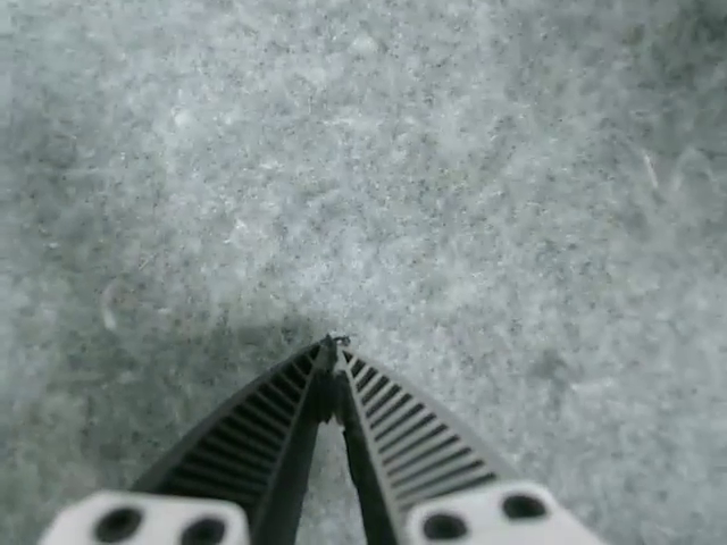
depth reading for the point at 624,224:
13.1 cm
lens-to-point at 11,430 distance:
14.3 cm
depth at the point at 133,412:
14.0 cm
